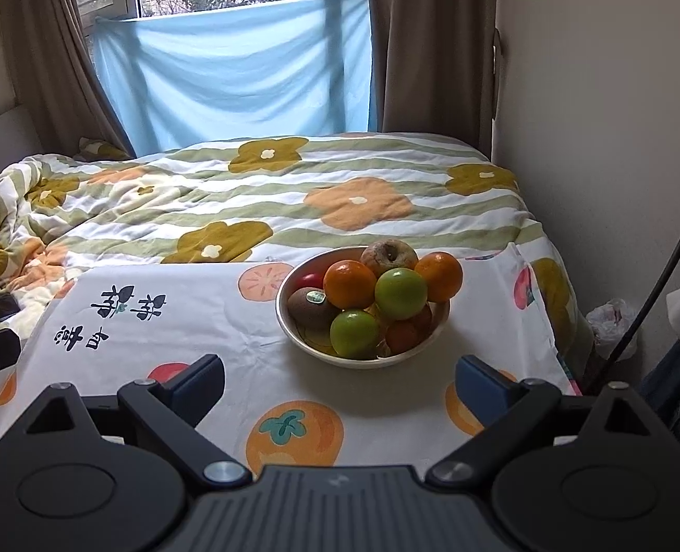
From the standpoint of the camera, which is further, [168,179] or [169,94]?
[169,94]

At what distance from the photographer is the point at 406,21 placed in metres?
1.25

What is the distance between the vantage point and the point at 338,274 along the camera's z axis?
0.42 meters

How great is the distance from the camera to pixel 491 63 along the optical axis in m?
1.28

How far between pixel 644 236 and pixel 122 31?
6.822 ft

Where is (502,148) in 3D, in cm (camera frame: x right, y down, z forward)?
(66.3, -51.8, 142.7)

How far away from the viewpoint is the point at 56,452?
0.05 m

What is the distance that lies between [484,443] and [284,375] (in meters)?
0.36

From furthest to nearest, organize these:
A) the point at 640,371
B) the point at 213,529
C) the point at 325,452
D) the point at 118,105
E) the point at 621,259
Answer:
the point at 118,105 > the point at 621,259 > the point at 640,371 > the point at 325,452 > the point at 213,529

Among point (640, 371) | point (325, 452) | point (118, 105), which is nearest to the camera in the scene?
point (325, 452)

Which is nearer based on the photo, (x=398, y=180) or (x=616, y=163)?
(x=616, y=163)

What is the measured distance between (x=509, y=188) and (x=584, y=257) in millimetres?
302

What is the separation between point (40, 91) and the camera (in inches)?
50.79

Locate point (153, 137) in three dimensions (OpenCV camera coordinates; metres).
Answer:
(-0.908, -0.674, 1.653)

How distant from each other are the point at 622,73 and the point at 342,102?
1230 millimetres

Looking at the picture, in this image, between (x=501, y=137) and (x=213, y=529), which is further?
(x=501, y=137)

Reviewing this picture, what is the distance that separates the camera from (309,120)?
1.67 metres

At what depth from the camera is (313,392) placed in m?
0.39

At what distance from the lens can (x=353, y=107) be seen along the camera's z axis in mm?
1655

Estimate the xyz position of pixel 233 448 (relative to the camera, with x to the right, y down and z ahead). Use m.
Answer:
(-0.101, 0.165, 0.336)

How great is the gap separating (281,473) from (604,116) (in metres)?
1.09

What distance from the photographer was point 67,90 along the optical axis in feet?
4.44

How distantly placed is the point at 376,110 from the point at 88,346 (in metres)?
1.50
